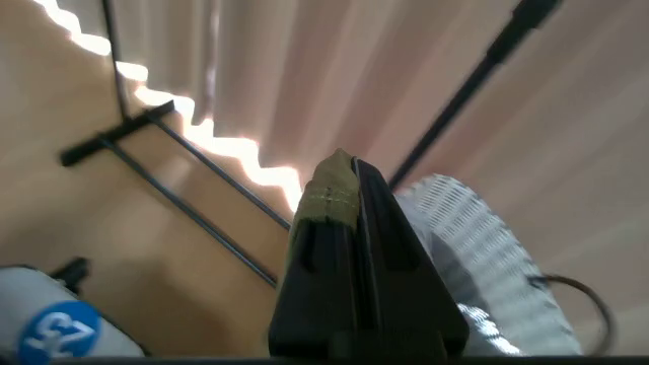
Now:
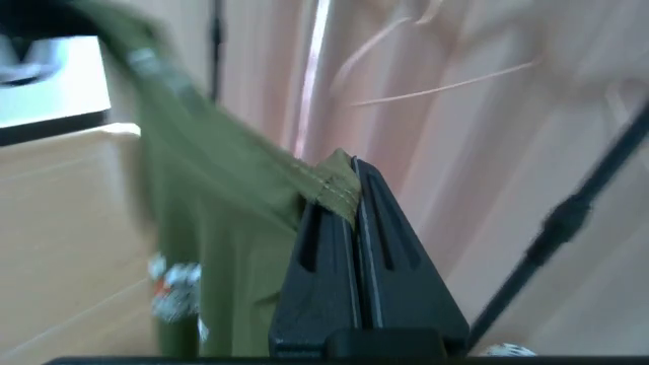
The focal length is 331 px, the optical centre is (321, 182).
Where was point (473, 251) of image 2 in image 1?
[415, 92]
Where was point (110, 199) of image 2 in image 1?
out of view
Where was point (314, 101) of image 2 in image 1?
out of view
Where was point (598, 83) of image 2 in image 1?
out of view
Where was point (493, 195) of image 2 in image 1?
[447, 21]
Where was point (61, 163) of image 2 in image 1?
out of view
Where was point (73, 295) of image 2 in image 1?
out of view
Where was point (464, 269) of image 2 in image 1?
[405, 112]
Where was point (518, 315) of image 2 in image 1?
[449, 157]
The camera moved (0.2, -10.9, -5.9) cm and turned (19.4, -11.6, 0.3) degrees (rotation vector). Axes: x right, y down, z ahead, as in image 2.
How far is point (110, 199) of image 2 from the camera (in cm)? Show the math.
Match in image 1: out of view, so can't triangulate
Depth by eye ~ 131.8 cm
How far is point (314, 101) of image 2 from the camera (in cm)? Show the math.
Match in image 1: out of view, so can't triangulate
Depth by eye ~ 74.7 cm
